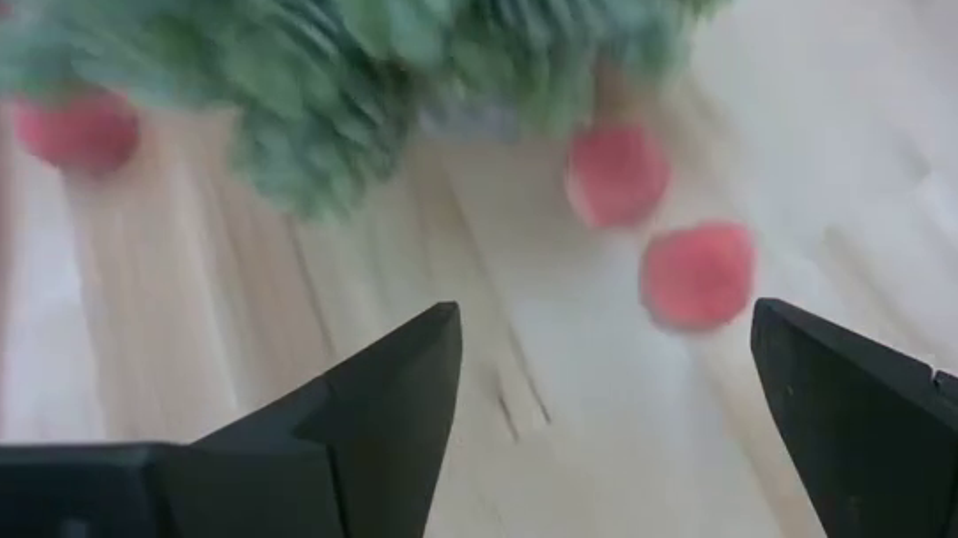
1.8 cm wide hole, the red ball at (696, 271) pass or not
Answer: No.
